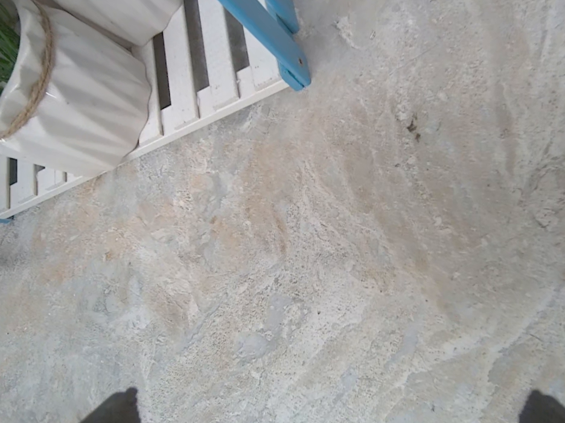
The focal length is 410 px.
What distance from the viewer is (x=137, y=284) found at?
300 millimetres

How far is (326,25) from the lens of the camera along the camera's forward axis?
9.88 inches

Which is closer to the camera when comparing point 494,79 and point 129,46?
point 494,79

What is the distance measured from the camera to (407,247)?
210 mm

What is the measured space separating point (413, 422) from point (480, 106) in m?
0.152

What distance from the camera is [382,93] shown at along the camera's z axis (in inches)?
8.94

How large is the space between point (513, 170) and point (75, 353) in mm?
312

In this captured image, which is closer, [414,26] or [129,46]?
[414,26]

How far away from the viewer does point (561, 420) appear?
0.256 feet

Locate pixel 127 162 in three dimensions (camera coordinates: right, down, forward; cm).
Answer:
(-11.4, -3.6, 32.2)

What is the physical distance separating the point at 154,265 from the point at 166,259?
0.011 meters

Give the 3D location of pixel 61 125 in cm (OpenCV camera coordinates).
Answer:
(-12.4, -4.7, 24.5)

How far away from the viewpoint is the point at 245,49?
259 mm

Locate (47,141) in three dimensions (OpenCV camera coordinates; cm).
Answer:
(-13.3, -3.9, 25.0)

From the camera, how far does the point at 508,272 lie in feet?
0.606

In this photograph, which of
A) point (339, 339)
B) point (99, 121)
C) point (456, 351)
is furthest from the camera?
point (99, 121)

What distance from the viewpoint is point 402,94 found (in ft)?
0.723

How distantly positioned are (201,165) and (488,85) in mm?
188

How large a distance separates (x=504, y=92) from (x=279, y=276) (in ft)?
0.514

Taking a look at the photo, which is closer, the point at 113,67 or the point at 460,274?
the point at 460,274

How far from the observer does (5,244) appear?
0.381 metres

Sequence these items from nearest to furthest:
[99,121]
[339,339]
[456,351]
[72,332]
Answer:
1. [456,351]
2. [339,339]
3. [99,121]
4. [72,332]

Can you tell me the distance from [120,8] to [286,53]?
0.384 ft
